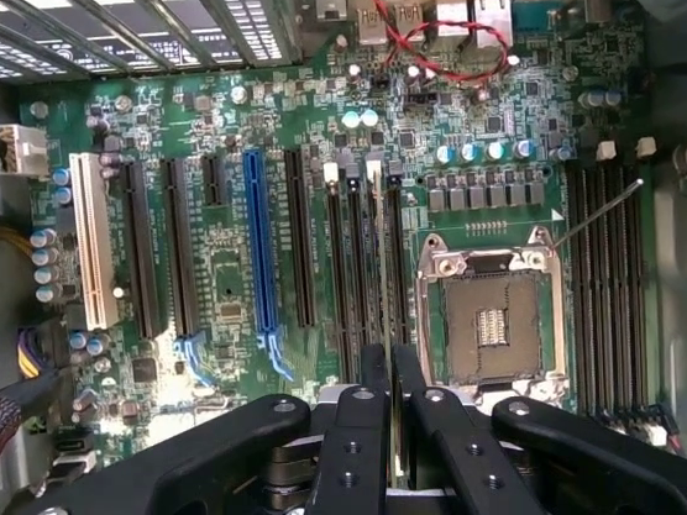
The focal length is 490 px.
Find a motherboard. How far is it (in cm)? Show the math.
Location: (247, 225)
Opposite edges: (36, 263), (651, 197)
Size in the image = sqrt((651 - 36)^2 + (263 - 197)^2) = 619 px
Actual size: about 32.0 cm
Distance from the camera = focal length * actual size / size in the image = 490 * 32.0 / 619 = 25.3 cm
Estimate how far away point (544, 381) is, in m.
0.258
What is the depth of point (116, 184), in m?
0.247
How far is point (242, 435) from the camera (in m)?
0.090
